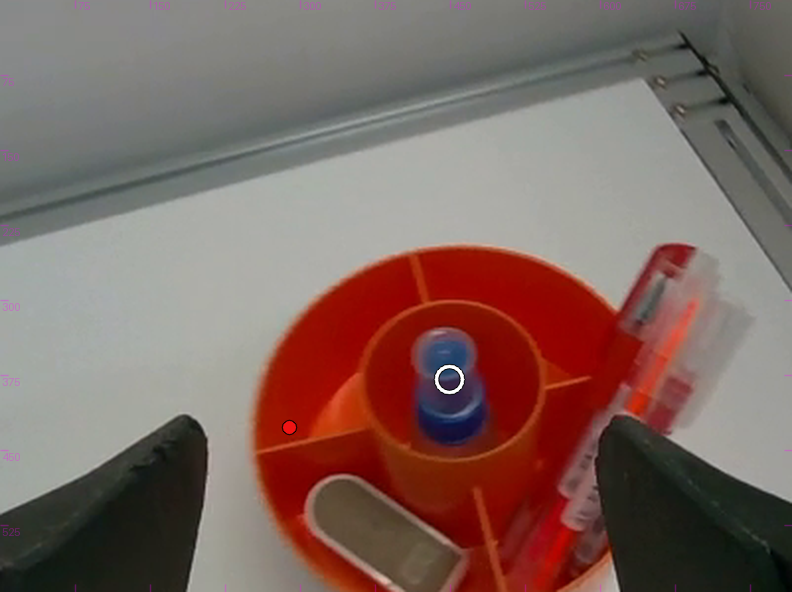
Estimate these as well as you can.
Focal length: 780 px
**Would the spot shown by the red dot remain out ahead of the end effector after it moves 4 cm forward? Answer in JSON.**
{"result": true}

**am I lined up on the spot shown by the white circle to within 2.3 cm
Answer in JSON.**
{"result": false}

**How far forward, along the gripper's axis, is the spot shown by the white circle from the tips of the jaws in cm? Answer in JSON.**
{"result_cm": 5.0}

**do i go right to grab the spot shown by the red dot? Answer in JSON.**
{"result": false}

